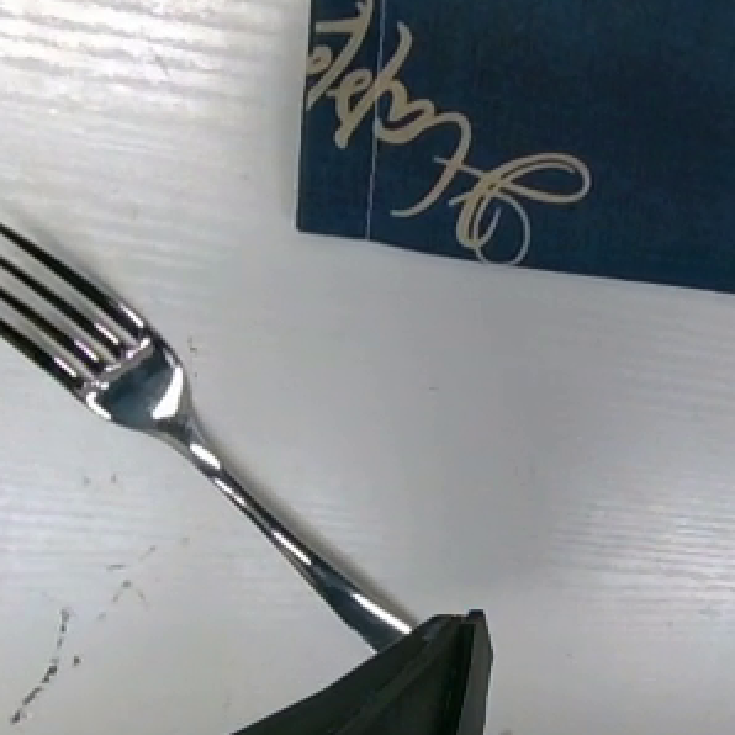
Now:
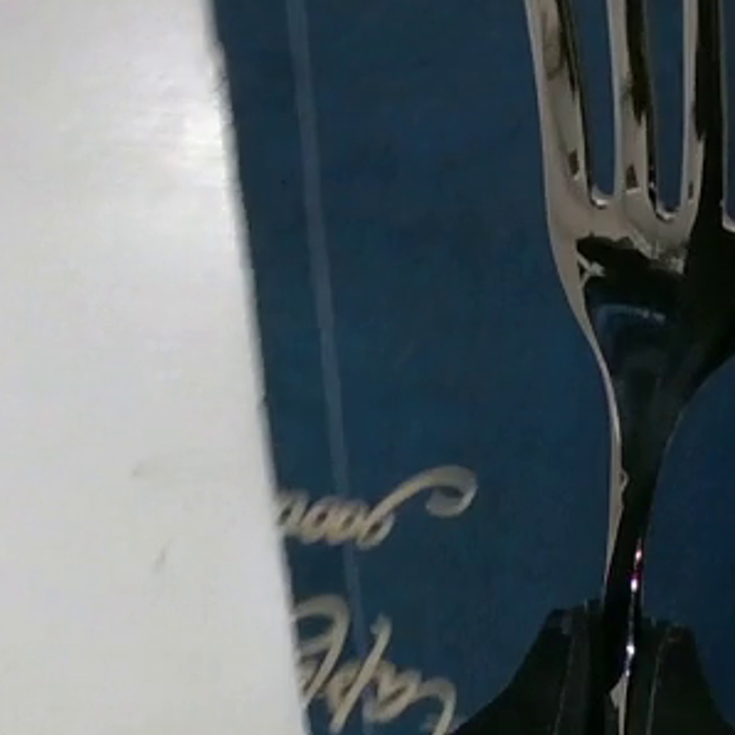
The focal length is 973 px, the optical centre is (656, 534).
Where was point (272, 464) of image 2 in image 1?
out of view
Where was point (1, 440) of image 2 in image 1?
out of view
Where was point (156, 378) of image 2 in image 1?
out of view
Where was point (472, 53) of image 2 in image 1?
out of view
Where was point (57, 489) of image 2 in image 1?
out of view
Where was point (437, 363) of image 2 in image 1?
out of view
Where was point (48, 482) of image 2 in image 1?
out of view
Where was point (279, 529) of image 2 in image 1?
out of view
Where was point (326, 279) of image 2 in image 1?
out of view
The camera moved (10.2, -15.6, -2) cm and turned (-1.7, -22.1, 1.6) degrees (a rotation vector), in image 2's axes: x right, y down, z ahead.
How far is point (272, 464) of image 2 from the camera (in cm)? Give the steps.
Match in image 1: out of view, so can't triangulate
Depth by eye ≈ 24.1 cm
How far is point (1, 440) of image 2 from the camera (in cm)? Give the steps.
Match in image 1: out of view, so can't triangulate
Depth by eye ≈ 24.1 cm
